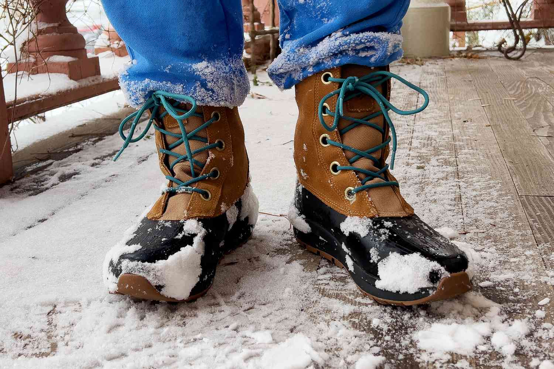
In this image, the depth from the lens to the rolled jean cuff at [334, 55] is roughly 81.2 cm.
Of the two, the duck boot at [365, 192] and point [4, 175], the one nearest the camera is the duck boot at [365, 192].
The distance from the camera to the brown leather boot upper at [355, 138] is 83.1 cm.
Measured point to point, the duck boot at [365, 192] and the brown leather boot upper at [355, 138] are 6.3 cm apart.
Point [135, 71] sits 82.6 cm from the camera.
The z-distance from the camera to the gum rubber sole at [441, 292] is 74.0 cm.
